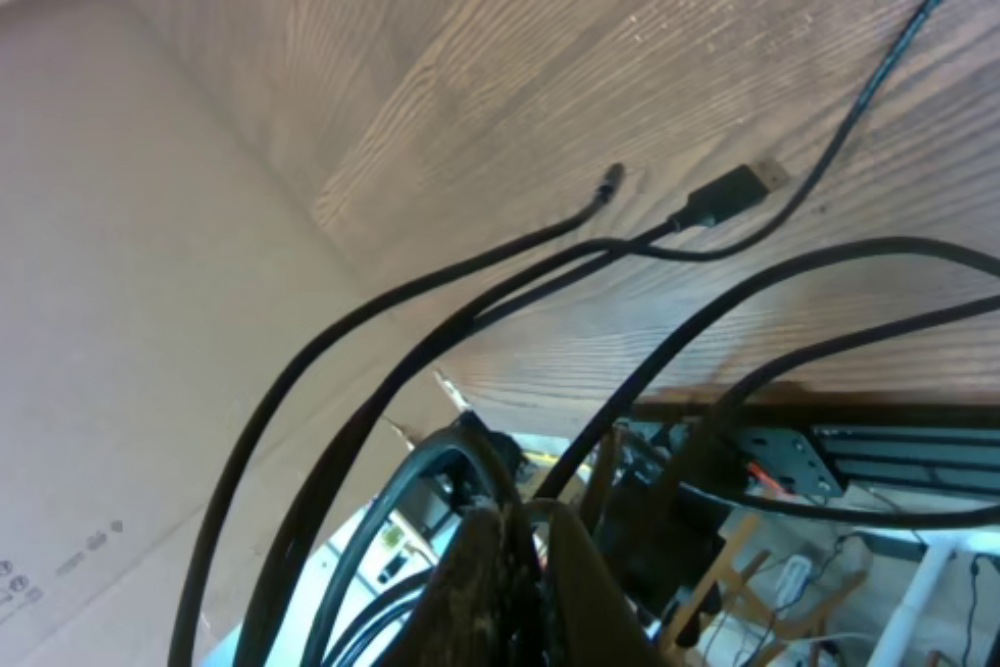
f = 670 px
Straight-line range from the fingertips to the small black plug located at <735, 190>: 321 mm.
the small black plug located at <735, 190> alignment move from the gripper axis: Right by 109 mm, down by 32 mm.
